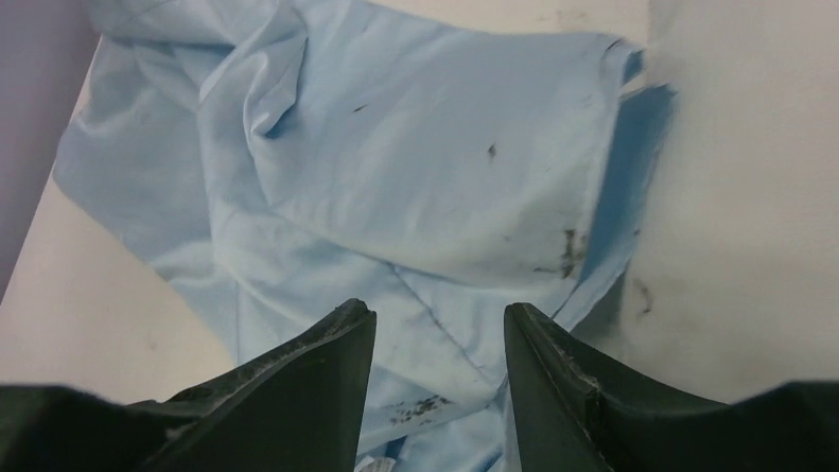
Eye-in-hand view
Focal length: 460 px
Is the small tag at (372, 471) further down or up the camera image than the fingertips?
Down
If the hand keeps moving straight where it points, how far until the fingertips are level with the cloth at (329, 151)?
18 cm
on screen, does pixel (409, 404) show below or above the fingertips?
Below
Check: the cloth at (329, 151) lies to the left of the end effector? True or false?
True
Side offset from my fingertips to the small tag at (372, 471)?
Left 4 cm
